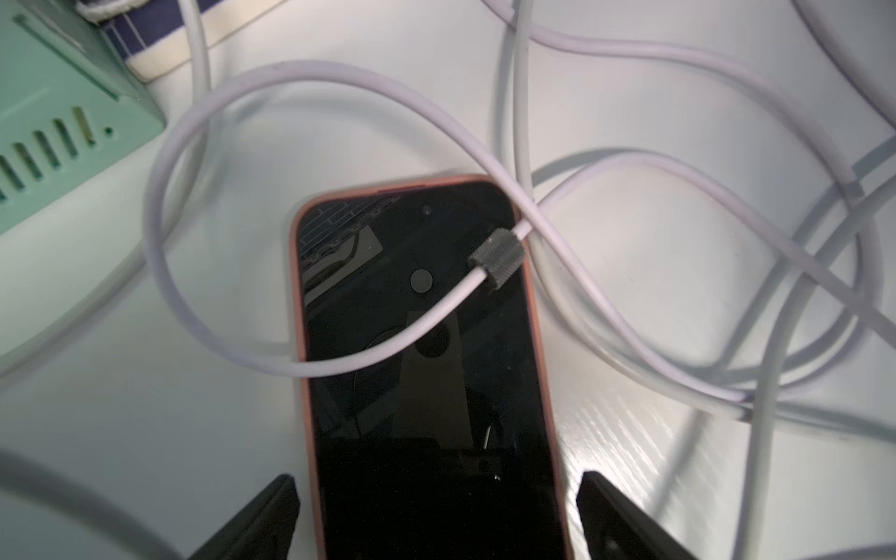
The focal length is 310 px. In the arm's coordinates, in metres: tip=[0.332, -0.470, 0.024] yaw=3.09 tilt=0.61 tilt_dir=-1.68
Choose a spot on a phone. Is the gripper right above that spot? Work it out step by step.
Phone: pixel (434, 459)
Where the gripper would land: (439, 474)
Gap right in the picture ≈ -0.001 m
Gap up in the picture ≈ 0.005 m
Picture right, in the arm's axes = (cos(yaw), sin(yaw)) = (cos(3.09), sin(3.09)) = (-0.999, 0.052)
Picture up, in the arm's axes = (-sin(yaw), cos(yaw)) = (-0.052, -0.999)
Move = gap right · picture right + gap up · picture up = -0.001 · (-0.999, 0.052) + 0.005 · (-0.052, -0.999) = (0.001, -0.005) m
Target = tip + move = (0.332, -0.470) + (0.001, -0.005) = (0.333, -0.475) m
Length of the move = √(0.001² + (-0.005)²) = 0.005 m
Lined up (within 0.02 m)? 0.005 < 0.02, so yes
